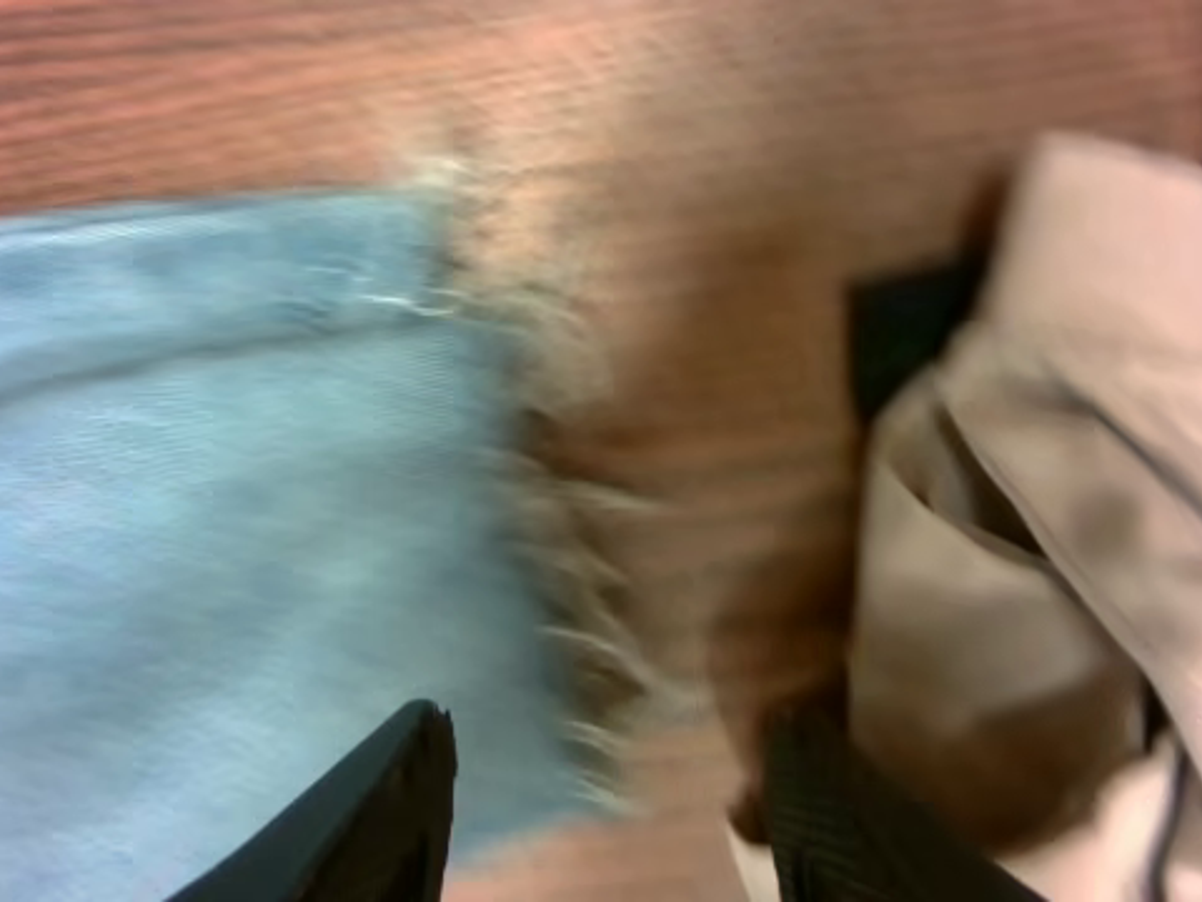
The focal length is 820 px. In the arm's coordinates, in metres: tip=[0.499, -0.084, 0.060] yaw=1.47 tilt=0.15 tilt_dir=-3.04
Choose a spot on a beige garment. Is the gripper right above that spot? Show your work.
Beige garment: at (1078, 587)
Going straight down, the gripper lands at: (617, 537)
Gap right in the picture ≈ 0.064 m
Gap up in the picture ≈ 0.011 m, after correcting for the viewing angle (in raw pixels, the point is below the landing spot)
Picture right, in the arm's axes = (cos(yaw), sin(yaw)) = (cos(1.47), sin(1.47)) = (0.101, 0.995)
Picture up, in the arm's axes = (-sin(yaw), cos(yaw)) = (-0.995, 0.101)
Move = gap right · picture right + gap up · picture up = 0.064 · (0.101, 0.995) + 0.011 · (-0.995, 0.101) = (-0.004, 0.065) m
New position = tip + move = (0.499, -0.084) + (-0.004, 0.065) = (0.495, -0.019) m
Length of the move = √((-0.004)² + 0.065²) = 0.065 m
Lined up (within 0.02 m)? 0.065 ≥ 0.02, so no
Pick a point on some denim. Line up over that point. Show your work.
Denim: at (166, 542)
Going straight down, the gripper lands at: (617, 537)
Gap right in the picture ≈ -0.091 m
Gap up in the picture ≈ -0.003 m
Picture right, in the arm's axes = (cos(yaw), sin(yaw)) = (cos(1.47), sin(1.47)) = (0.101, 0.995)
Picture up, in the arm's axes = (-sin(yaw), cos(yaw)) = (-0.995, 0.101)
Move = gap right · picture right + gap up · picture up = -0.091 · (0.101, 0.995) + (-0.003) · (-0.995, 0.101) = (-0.006, -0.091) m
New position = tip + move = (0.499, -0.084) + (-0.006, -0.091) = (0.493, -0.175) m
Length of the move = √((-0.006)² + (-0.091)²) = 0.091 m
Already lined up (within 0.02 m)? 0.091 ≥ 0.02, so no
